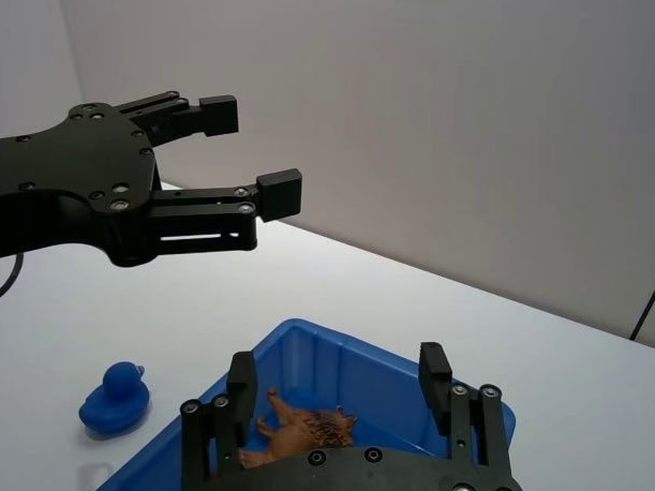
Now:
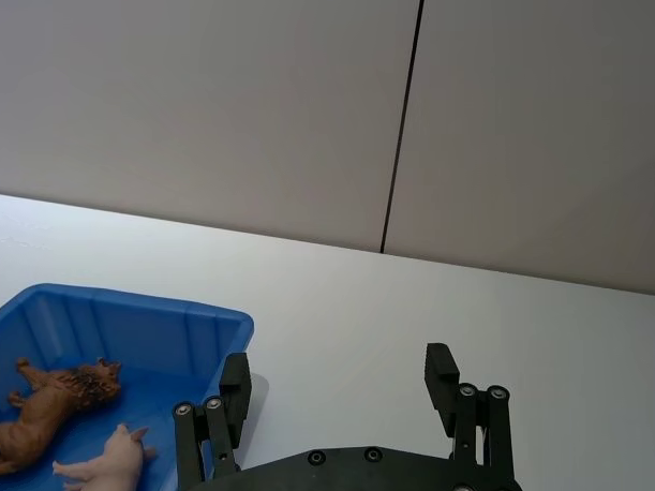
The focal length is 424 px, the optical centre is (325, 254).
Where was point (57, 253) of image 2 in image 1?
[288, 276]
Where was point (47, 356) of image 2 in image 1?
[286, 387]
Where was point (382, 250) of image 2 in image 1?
[633, 337]
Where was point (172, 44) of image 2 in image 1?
[432, 89]
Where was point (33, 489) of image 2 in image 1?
out of view
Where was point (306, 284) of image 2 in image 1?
[540, 363]
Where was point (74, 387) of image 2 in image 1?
[317, 433]
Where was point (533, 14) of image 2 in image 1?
out of view
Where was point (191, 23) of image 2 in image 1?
[458, 69]
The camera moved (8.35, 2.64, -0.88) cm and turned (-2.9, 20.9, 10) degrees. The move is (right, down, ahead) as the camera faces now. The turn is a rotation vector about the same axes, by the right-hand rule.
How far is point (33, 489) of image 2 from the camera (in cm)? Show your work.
Match in image 1: out of view, so can't triangulate
Estimated depth ≈ 25.8 cm
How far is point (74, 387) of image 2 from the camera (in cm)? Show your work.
Match in image 1: (317, 433)
Lens distortion: small
Corrected for the turn = (317, 433) rotated by (2.9, -20.9, -10) degrees = (189, 431)
Parallax in x = 189 - 74 = 115 px
Pixels from centre = 189 - 325 = -136 px
Depth = (focal length × move right - pixels from centre × move ahead) / parallax = (424 × 8.35 - (-136) × (-0.88)) / 115 = (3540.4 - 119.68) / 115 = 3420.72 / 115 = 29.7 cm
